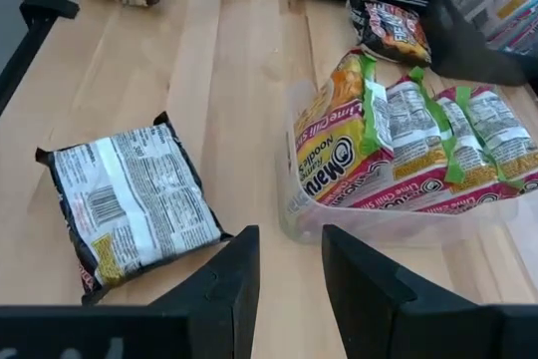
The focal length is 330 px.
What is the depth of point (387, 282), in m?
0.07
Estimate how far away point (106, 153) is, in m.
0.26
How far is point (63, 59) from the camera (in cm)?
36.2
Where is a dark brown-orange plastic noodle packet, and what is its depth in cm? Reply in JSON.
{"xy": [140, 218], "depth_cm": 24.0}
